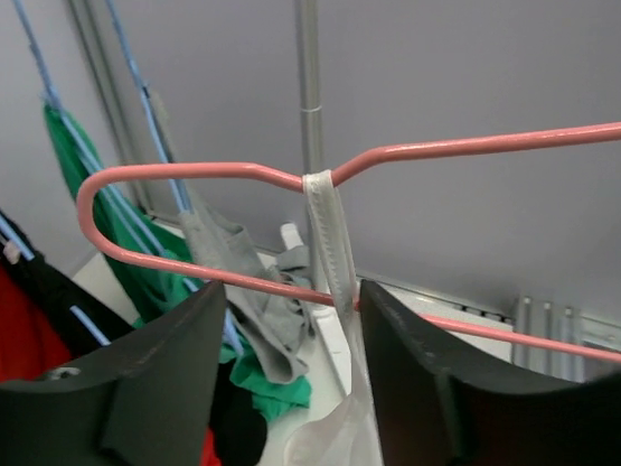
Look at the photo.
I'm checking: the point at <298, 366> further than 30 inches from the camera?
No

The point at <393, 395>: less than 10 inches from camera?
Yes

Let me know the depth of the point at <325, 108>. Use inches.
24.3 inches

Tell me which of the point at <260, 114> and the point at <561, 44> is more distant from the lens.
The point at <260, 114>

How far does the point at <297, 234> lie from the point of view of this shot? Use inches.
31.0 inches

distance from camera to the point at <124, 2>? Use inches.
25.0 inches

So how far is the point at <124, 2> from the point at <297, 234>? Use inches.
17.6 inches

